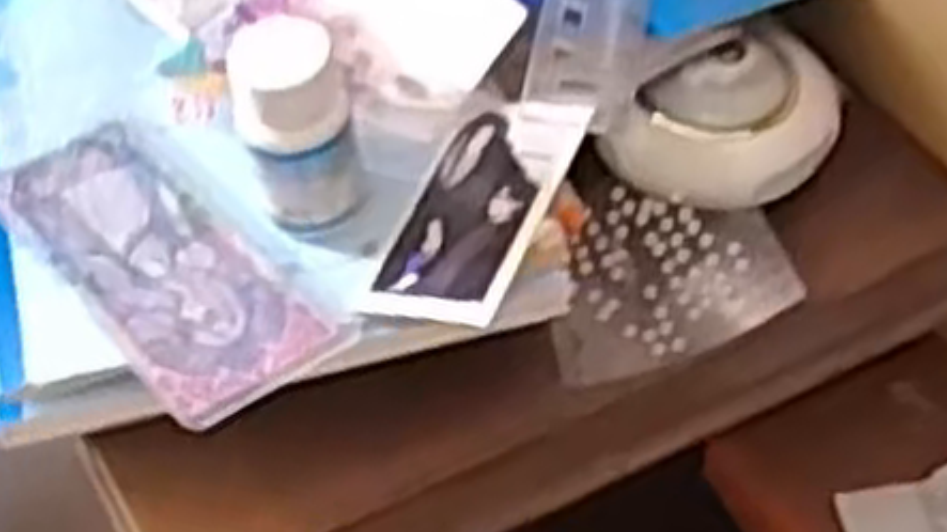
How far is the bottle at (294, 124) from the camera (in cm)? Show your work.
Opposite edges: (274, 13), (314, 232)
Physical size ≈ 6.6 cm
Apparent size = √((314 - 274)² + (232 - 13)²) = 223 px
Focal length ≈ 1660 px
Depth = focal length · physical size / apparent size = 1660 · 6.6 / 223 = 49.1 cm
